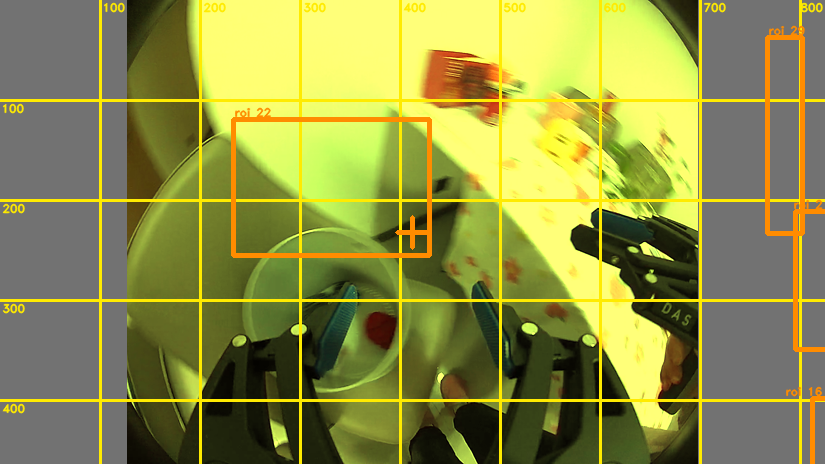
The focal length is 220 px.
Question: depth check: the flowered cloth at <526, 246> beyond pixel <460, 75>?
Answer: no

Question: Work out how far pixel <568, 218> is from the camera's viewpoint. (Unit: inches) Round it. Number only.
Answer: 14

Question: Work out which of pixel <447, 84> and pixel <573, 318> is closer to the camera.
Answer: pixel <573, 318>

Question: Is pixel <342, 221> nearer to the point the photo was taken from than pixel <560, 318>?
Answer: no

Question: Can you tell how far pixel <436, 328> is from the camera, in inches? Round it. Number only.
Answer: 20

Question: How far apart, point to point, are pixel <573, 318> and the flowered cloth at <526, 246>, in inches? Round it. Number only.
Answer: 6

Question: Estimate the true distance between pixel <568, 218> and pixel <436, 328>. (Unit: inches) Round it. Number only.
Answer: 16

